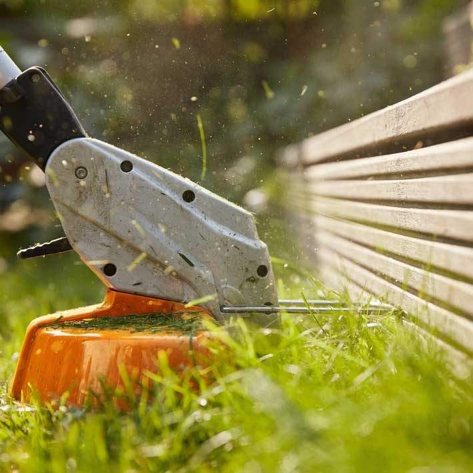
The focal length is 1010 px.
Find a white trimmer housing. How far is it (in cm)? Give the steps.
Position in the image: (157, 230)
Opposite edges: (47, 168), (275, 298)
Size in pixels = √((275 - 47)² + (298 - 168)²) = 262 px
Real size ≈ 19.7 cm
Distance = focal length × real size / size in pixels = 1010 × 19.7 / 262 = 75.9 cm
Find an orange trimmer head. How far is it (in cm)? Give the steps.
Position in the image: (106, 347)
Opposite edges: (14, 373), (210, 317)
Size in pixels = √((210 - 14)² + (373 - 317)²) = 204 px
Real size ≈ 14.1 cm
Distance = focal length × real size / size in pixels = 1010 × 14.1 / 204 = 69.8 cm
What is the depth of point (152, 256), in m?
0.760
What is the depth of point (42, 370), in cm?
71.4
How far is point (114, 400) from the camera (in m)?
0.664
